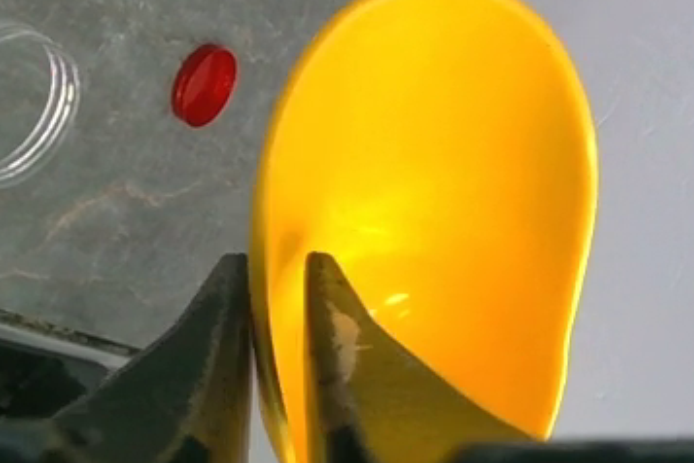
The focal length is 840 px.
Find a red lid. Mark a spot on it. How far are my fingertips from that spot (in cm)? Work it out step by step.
Where the fingertips would meet: at (274, 276), depth ~ 14.9 cm
Red lid: at (207, 76), depth ~ 63.1 cm
Ahead = object depth - fingertip depth = 63.1 - 14.9 = 48.2 cm
Right of the fingertips ~ -5.7 cm
Down from the fingertips ~ -8.9 cm
Total distance = sqrt(ahead**2 + right**2 + down**2) = sqrt(48.2**2 + (-5.7)**2 + (-8.9)**2) = 49.3 cm
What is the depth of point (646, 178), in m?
0.851
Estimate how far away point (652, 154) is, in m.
0.857
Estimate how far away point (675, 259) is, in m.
0.820
